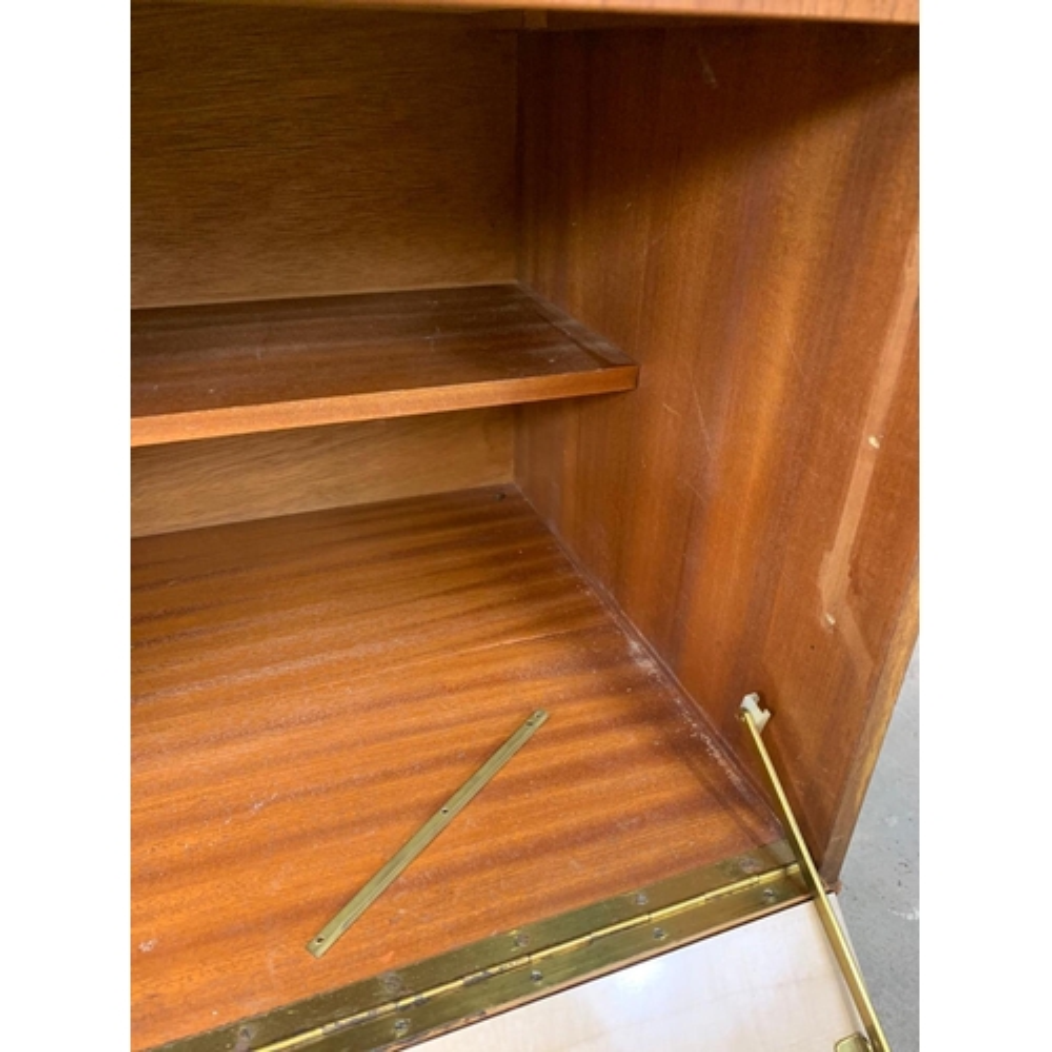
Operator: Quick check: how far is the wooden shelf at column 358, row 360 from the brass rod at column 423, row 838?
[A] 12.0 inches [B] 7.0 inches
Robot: [A]
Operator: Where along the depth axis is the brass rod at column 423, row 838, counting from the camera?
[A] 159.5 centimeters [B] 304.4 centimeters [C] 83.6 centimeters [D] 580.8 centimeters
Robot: [C]
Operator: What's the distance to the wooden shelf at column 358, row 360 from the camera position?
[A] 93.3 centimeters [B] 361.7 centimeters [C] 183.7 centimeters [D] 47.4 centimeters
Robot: [A]
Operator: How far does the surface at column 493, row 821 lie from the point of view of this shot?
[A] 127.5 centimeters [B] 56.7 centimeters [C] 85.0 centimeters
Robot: [C]
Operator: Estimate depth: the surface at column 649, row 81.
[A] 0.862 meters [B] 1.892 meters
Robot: [A]
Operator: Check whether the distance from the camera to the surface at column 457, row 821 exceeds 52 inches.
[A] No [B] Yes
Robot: [A]
